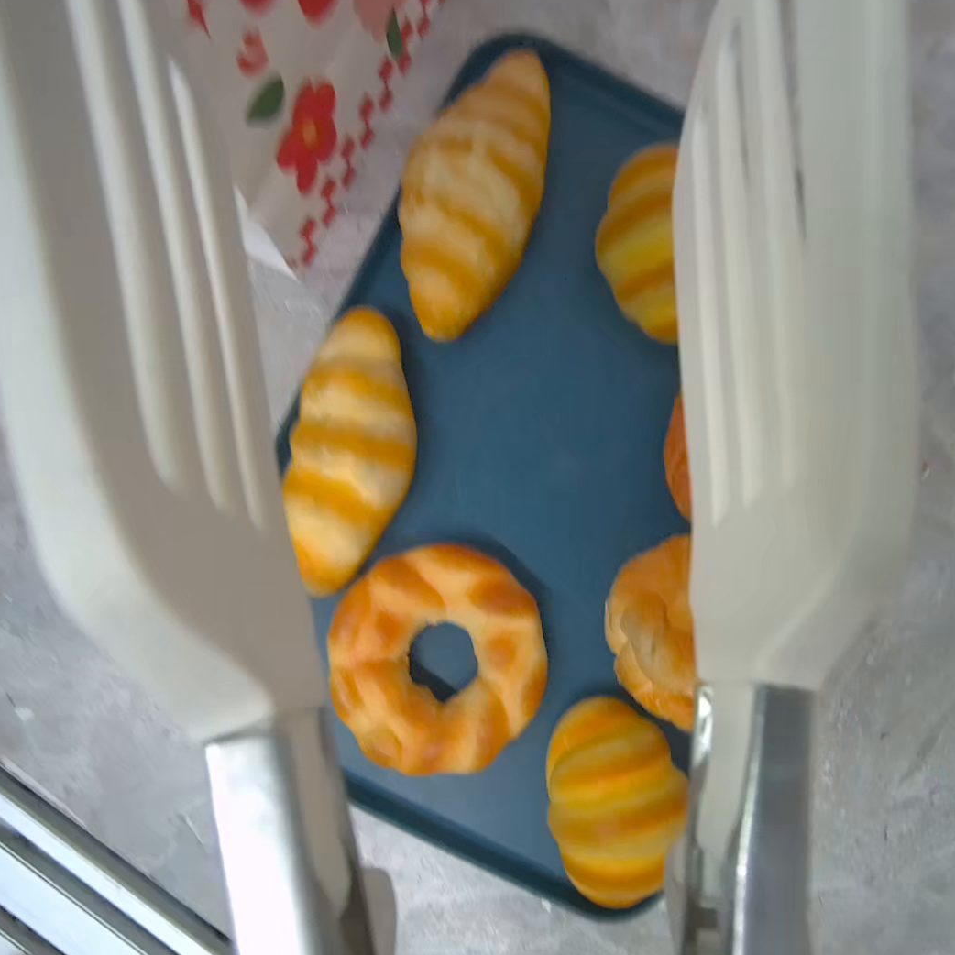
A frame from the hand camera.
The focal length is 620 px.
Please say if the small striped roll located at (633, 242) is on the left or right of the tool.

right

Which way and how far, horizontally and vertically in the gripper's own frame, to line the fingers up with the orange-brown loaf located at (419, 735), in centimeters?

left 5.3 cm / down 11.0 cm

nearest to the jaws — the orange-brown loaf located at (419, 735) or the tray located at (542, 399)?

the orange-brown loaf

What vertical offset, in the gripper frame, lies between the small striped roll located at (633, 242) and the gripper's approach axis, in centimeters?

up 8.4 cm

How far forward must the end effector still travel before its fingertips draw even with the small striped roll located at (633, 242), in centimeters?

26.9 cm

